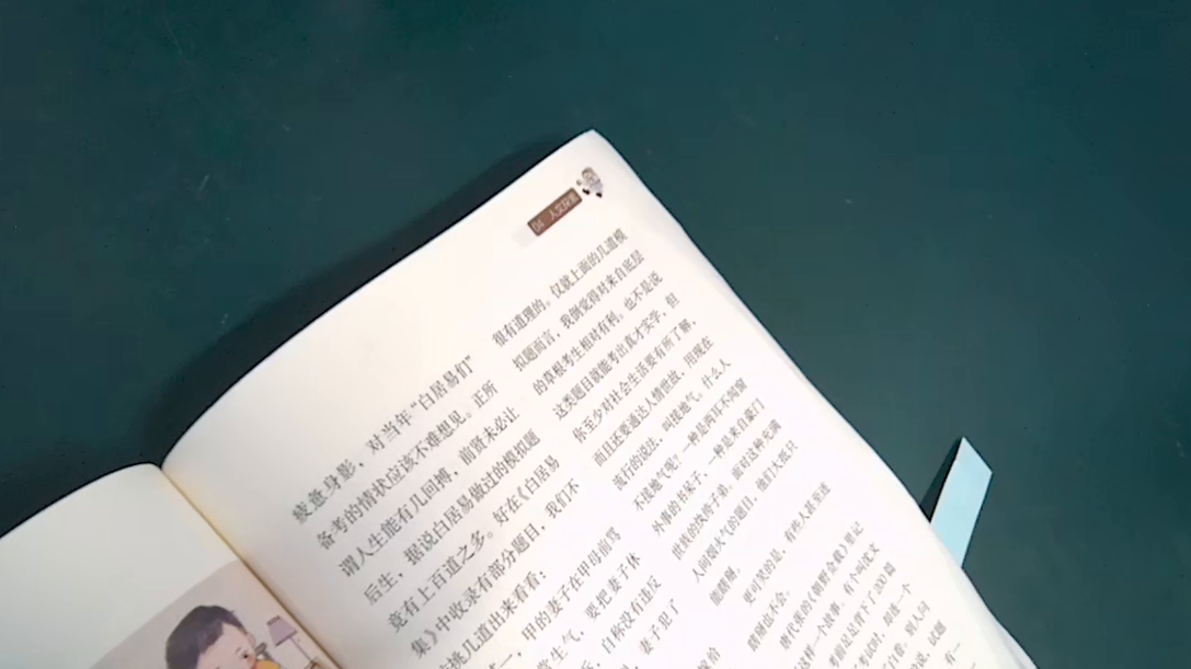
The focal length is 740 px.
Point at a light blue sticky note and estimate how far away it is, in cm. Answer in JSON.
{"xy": [969, 476], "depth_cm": 26.8}
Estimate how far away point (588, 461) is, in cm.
20.1
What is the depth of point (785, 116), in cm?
27.7
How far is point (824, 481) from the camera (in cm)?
23.4
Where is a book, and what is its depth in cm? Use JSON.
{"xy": [523, 641], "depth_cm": 18.2}
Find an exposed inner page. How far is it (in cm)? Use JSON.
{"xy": [646, 603], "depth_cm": 19.6}
